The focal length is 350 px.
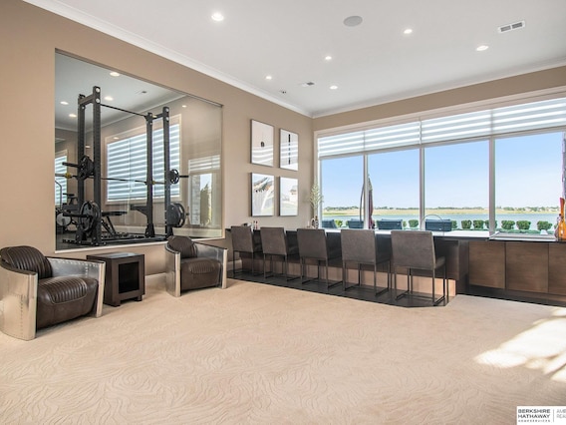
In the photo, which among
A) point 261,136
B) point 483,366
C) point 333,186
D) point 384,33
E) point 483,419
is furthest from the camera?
point 333,186

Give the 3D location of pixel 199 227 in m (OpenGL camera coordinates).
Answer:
(-1.60, -0.30, -6.68)

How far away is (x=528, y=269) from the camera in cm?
466

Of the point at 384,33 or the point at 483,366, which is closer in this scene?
the point at 483,366

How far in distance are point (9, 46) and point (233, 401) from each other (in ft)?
14.6

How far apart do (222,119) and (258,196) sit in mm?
1705

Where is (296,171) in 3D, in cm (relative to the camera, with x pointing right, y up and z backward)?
(31, 99, -847)

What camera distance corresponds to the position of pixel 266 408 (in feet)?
6.78

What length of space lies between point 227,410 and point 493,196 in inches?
257

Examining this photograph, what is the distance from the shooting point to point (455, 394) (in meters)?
2.25

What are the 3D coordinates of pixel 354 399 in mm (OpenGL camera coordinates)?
(433, -1142, -2174)

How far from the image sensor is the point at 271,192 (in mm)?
7699

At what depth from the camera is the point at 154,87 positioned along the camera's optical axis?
5.57 meters

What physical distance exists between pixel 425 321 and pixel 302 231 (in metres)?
2.25

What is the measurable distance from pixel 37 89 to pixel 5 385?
337 cm

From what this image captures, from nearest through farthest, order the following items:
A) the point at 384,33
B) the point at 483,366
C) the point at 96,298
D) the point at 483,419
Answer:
1. the point at 483,419
2. the point at 483,366
3. the point at 96,298
4. the point at 384,33

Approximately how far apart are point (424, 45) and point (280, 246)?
3800 millimetres

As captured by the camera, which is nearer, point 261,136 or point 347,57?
point 347,57

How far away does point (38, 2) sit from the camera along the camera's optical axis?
405cm

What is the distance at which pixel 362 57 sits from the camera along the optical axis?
5.84 m

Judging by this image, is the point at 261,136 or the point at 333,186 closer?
the point at 261,136

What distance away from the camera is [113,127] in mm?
5864

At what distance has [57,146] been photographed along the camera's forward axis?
440 cm
